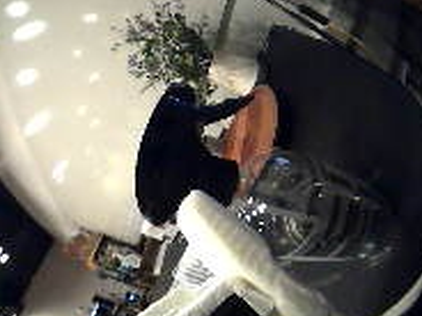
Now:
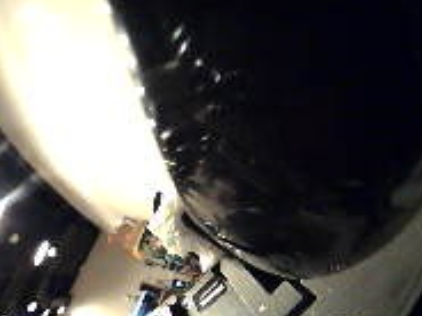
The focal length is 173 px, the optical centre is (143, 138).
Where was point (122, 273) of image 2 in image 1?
[74, 285]
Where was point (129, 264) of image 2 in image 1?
[82, 276]
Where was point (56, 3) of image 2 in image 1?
[49, 21]
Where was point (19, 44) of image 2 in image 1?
[5, 47]
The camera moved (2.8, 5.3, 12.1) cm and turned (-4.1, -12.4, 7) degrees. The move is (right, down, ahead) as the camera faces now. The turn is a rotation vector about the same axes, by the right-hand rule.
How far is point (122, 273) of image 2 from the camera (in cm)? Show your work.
Match in image 1: (74, 285)
Lens distortion: too large to triangulate
Depth by eye ≈ 470.0 cm
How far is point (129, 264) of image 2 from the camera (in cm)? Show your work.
Match in image 1: (82, 276)
Lens distortion: too large to triangulate
Depth by eye ≈ 488.9 cm
